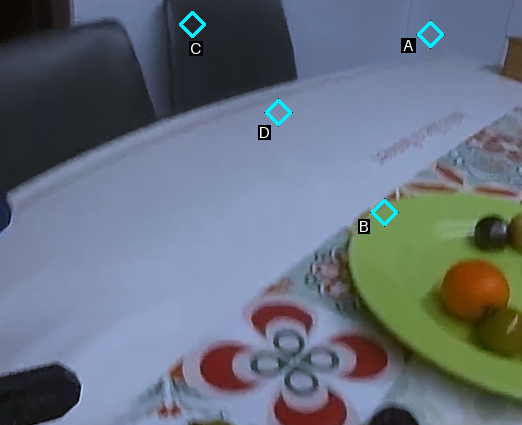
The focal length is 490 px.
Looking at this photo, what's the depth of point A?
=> About 78.1 inches
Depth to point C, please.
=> About 42.7 inches
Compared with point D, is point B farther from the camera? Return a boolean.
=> False
